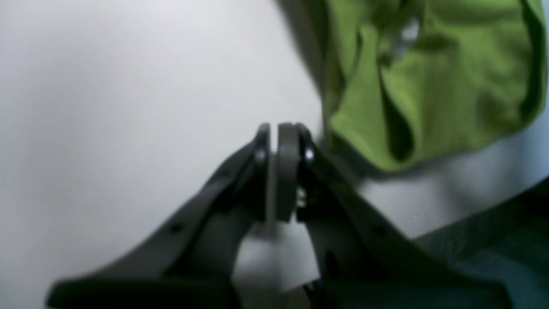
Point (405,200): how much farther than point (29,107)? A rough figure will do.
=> around 9 centimeters
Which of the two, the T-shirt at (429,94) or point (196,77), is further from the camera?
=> the T-shirt at (429,94)
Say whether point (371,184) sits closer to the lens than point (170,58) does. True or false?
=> false
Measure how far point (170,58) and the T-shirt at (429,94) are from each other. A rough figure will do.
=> around 15 centimeters
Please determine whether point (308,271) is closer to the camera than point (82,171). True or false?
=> false
